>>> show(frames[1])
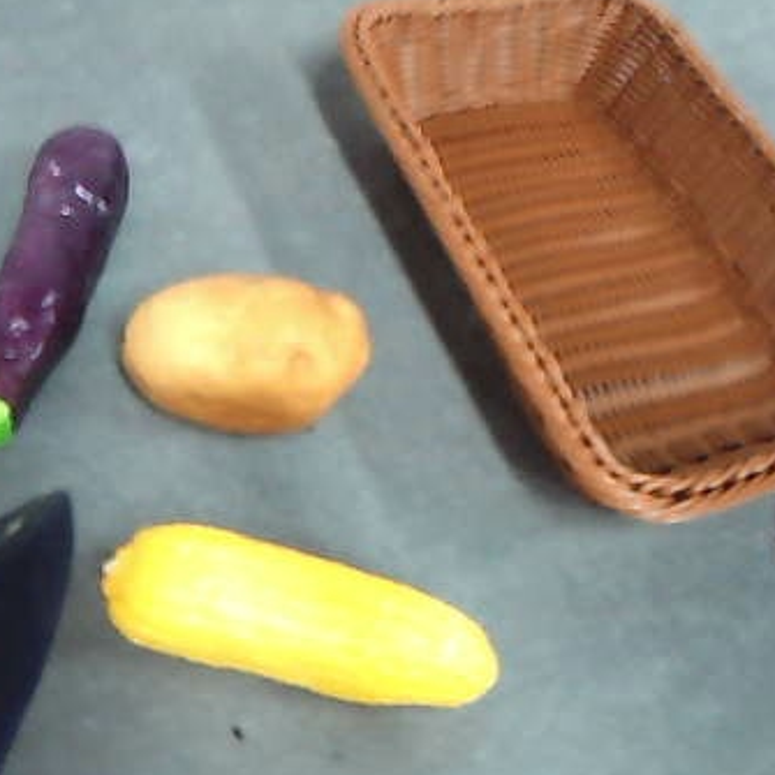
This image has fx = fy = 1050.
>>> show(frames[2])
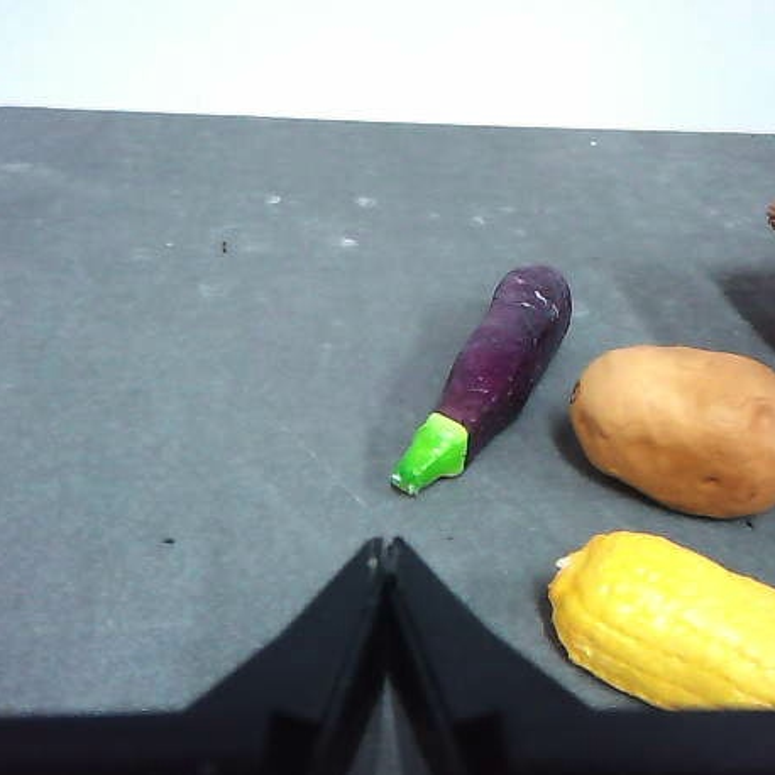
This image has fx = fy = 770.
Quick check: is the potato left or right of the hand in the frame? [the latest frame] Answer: right
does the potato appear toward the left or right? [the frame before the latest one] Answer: left
